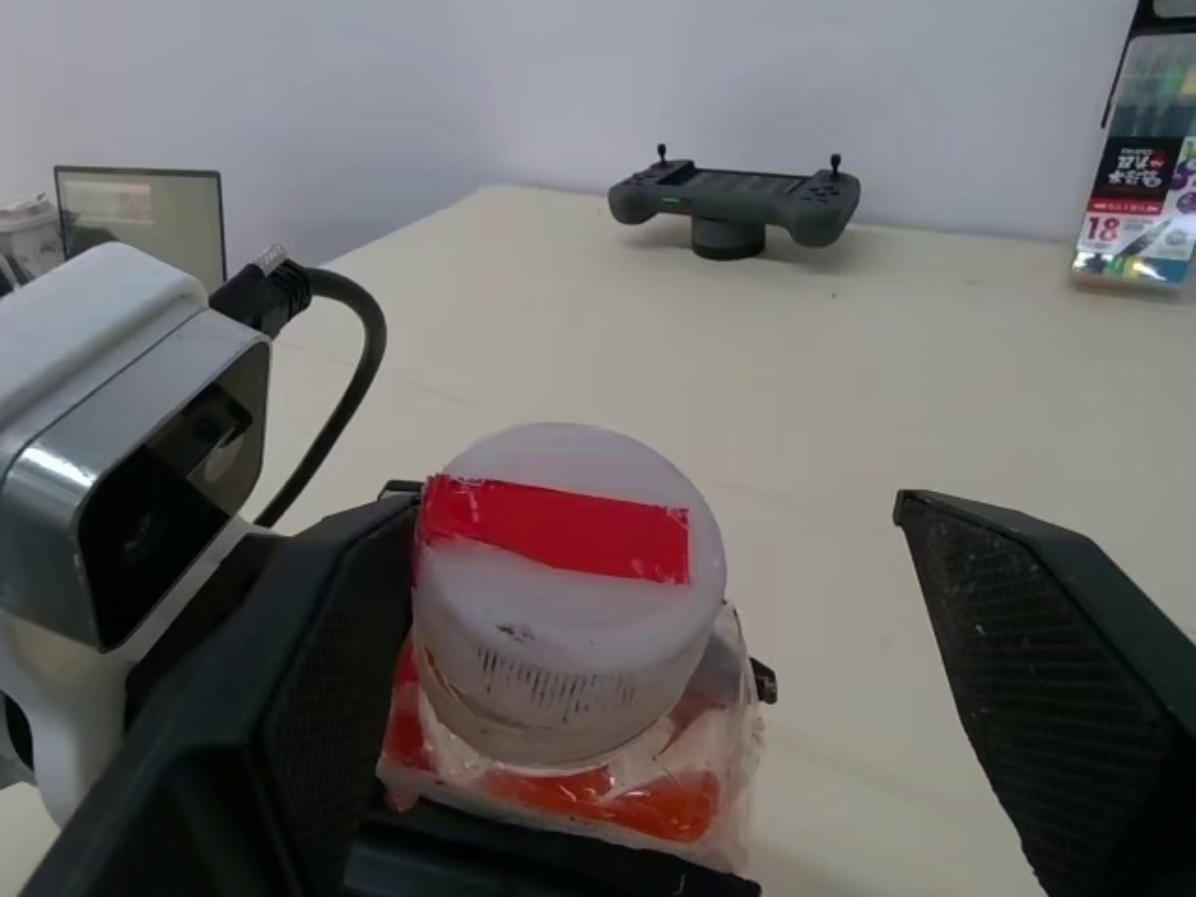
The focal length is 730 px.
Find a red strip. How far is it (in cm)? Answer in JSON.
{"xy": [567, 531], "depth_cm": 9.0}
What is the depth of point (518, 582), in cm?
8.5
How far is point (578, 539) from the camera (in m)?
0.089
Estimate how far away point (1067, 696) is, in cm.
6.8
